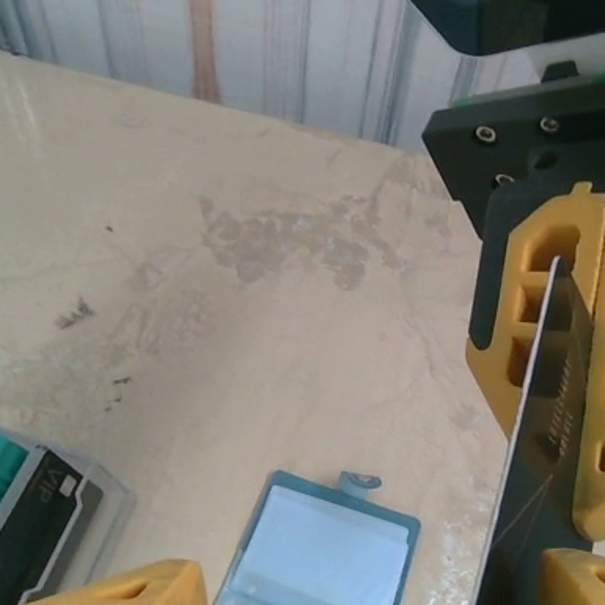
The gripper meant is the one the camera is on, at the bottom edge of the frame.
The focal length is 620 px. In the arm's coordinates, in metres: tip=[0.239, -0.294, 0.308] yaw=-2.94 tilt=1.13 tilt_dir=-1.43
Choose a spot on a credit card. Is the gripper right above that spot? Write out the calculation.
Credit card: at (531, 454)
Spot straight below the gripper: below the image
Offset right in the image ≈ 0.023 m
Offset up in the image ≈ 0.015 m
Image right, in the arm's axes = (cos(yaw), sin(yaw)) = (cos(-2.94), sin(-2.94)) = (-0.980, -0.200)
Image up, in the arm's axes = (-sin(yaw), cos(yaw)) = (0.200, -0.980)
Move = offset right * image right + offset up * image up = 0.023 * (-0.980, -0.200) + 0.015 * (0.200, -0.980) = (-0.020, -0.019) m
Goal = tip + move = (0.239, -0.294) + (-0.020, -0.019) = (0.219, -0.313) m
Length of the move = sqrt((-0.020)^2 + (-0.019)^2) = 0.028 m
Lined up (within 0.02 m)? 0.028 >= 0.02, so no
